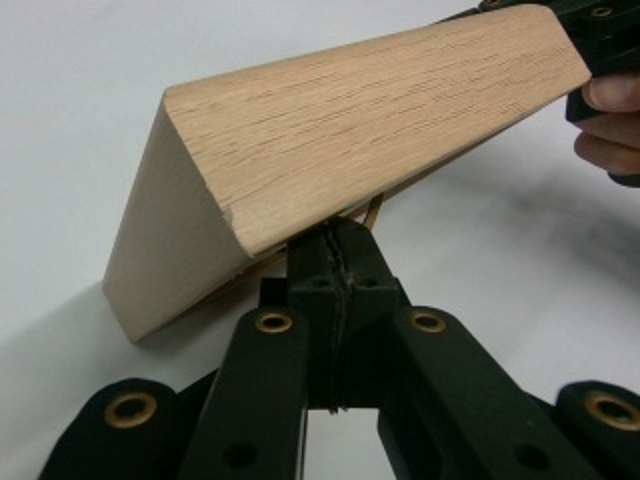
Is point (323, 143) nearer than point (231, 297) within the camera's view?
Yes

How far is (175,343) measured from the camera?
6.31 inches

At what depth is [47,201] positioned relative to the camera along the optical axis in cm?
18.4

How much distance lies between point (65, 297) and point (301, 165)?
140 mm

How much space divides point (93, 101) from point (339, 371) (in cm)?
22.6

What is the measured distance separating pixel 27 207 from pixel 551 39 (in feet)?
0.672

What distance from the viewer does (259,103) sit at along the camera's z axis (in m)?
0.062

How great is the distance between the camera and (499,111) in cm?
9.3

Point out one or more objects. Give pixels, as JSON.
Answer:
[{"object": "thin wooden strip", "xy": [375, 205]}]

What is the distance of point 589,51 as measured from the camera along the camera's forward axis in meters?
0.154

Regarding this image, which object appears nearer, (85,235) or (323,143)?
(323,143)

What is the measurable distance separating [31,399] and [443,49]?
15.7cm

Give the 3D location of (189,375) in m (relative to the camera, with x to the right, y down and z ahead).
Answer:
(-0.048, 0.049, 0.154)

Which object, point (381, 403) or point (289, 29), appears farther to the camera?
point (289, 29)

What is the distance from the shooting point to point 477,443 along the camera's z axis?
4.9 centimetres

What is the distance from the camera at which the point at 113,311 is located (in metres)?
0.158

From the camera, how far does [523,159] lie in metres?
0.304

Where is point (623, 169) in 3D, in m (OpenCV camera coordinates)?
(0.138, -0.033, 0.210)
